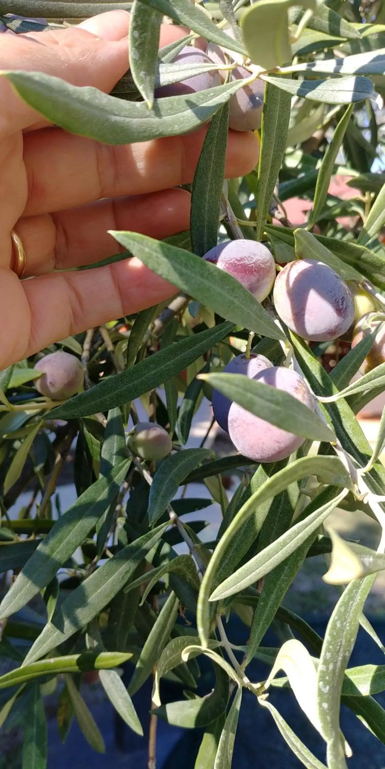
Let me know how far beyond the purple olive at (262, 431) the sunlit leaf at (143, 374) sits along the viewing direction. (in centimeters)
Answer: 2.3
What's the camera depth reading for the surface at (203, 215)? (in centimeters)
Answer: 16.5
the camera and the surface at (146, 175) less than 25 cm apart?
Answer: yes
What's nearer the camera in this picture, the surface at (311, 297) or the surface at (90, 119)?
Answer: surface at (90, 119)
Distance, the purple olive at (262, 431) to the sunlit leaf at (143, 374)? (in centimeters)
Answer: 3.5
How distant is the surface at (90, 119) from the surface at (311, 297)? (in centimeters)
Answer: 5.6
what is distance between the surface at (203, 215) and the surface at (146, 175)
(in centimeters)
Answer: 3.1
